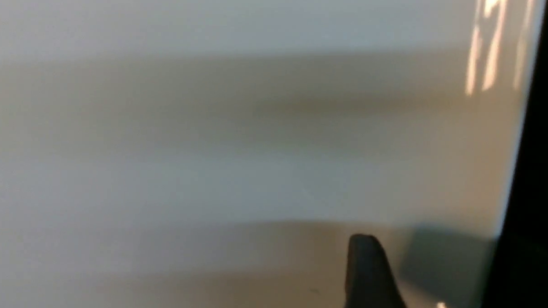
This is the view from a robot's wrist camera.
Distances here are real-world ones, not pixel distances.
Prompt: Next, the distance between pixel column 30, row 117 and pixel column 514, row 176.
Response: Around 5.9 inches, point to point.

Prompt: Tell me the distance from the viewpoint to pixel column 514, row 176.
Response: 4.9 inches or so.

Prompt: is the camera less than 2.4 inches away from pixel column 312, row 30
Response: no

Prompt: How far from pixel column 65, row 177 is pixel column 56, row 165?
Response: Approximately 0.2 inches.

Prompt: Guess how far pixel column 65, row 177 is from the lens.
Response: The depth is 5.4 inches.

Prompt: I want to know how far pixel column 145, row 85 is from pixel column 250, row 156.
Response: About 1.5 inches, straight-line.

